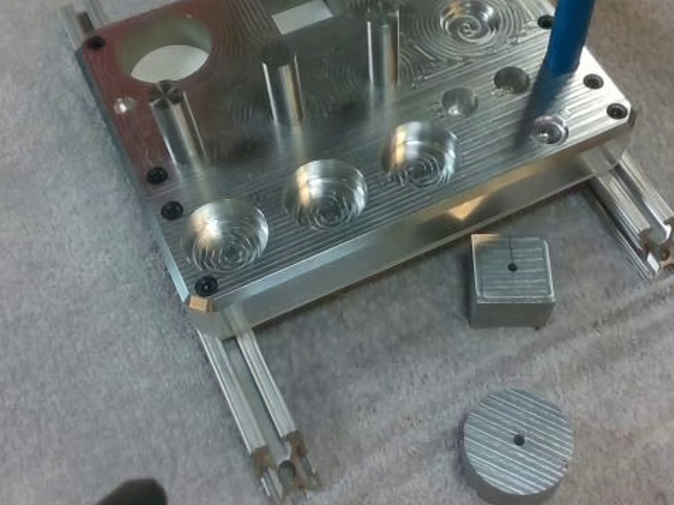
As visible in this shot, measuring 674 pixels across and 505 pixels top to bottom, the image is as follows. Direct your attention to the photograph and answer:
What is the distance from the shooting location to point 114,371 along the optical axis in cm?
43.8

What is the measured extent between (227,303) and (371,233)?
0.074 m

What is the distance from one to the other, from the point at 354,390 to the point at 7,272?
0.196m

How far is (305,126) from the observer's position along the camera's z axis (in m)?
0.437

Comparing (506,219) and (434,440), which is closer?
(434,440)

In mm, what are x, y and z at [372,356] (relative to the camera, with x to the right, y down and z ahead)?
(18, 53, 434)

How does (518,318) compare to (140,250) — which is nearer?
(518,318)

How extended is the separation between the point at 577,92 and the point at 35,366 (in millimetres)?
307

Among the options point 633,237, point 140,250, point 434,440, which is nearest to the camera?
point 434,440

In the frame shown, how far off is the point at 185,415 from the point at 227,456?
30mm

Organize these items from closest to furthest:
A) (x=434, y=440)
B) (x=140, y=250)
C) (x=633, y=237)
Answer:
1. (x=434, y=440)
2. (x=633, y=237)
3. (x=140, y=250)

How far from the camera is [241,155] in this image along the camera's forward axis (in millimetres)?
430

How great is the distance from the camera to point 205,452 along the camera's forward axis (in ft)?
1.361

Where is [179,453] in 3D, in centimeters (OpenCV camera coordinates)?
(-7.5, 9.6, 41.5)

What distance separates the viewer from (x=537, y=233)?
0.463 m

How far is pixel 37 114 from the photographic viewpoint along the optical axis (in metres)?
0.522

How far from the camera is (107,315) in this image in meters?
0.454

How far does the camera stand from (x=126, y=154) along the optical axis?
17.13 inches

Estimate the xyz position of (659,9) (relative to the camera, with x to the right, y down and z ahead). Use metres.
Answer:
(0.204, -0.154, 0.538)

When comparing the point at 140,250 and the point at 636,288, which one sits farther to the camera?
the point at 140,250

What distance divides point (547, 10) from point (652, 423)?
0.742 feet

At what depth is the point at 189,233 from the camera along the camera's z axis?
41.0cm

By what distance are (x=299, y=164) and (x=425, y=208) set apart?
0.217ft
